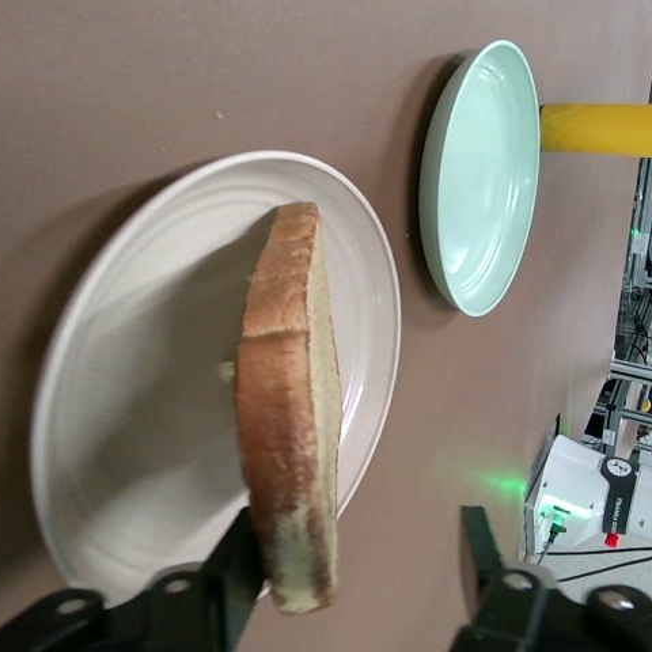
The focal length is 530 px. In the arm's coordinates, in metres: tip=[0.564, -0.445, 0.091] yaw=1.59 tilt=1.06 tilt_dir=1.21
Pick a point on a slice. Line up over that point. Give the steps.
Slice: pixel (288, 386)
Going straight down, the gripper lands at: (170, 443)
Offset right in the image ≈ -0.025 m (measured parallel to the ground, though from here the point appears right of the landing spot)
Offset up in the image ≈ 0.063 m
Image right, in the arm's axes = (cos(yaw), sin(yaw)) = (cos(1.59), sin(1.59)) = (-0.019, 1.000)
Image up, in the arm's axes = (-sin(yaw), cos(yaw)) = (-1.000, -0.019)
Move = offset right × image right + offset up × image up = -0.025 × (-0.019, 1.000) + 0.063 × (-1.000, -0.019) = (-0.063, -0.026) m
Target = tip + move = (0.564, -0.445) + (-0.063, -0.026) = (0.501, -0.471) m
Length of the move = √((-0.063)² + (-0.026)²) = 0.068 m
Already lined up (within 0.02 m)? 0.068 ≥ 0.02, so no
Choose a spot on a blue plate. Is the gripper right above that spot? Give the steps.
Blue plate: pixel (481, 155)
Going straight down, the gripper lands at: (170, 443)
Offset right in the image ≈ 0.316 m
Offset up in the image ≈ 0.080 m
Image right, in the arm's axes = (cos(yaw), sin(yaw)) = (cos(1.59), sin(1.59)) = (-0.019, 1.000)
Image up, in the arm's axes = (-sin(yaw), cos(yaw)) = (-1.000, -0.019)
Move = offset right × image right + offset up × image up = 0.316 × (-0.019, 1.000) + 0.080 × (-1.000, -0.019) = (-0.086, 0.314) m
Target = tip + move = (0.564, -0.445) + (-0.086, 0.314) = (0.478, -0.131) m
Length of the move = √((-0.086)² + 0.314²) = 0.326 m
Lined up (within 0.02 m)? 0.326 ≥ 0.02, so no
